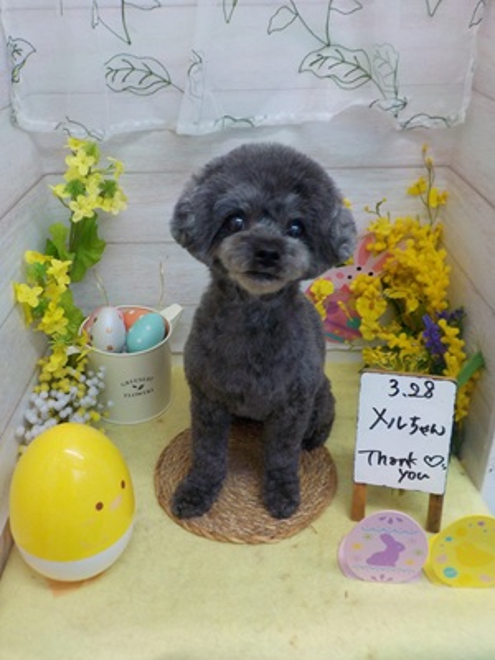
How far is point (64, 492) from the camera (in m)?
0.519
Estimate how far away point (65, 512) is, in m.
0.519
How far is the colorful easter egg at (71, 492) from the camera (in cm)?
58.1
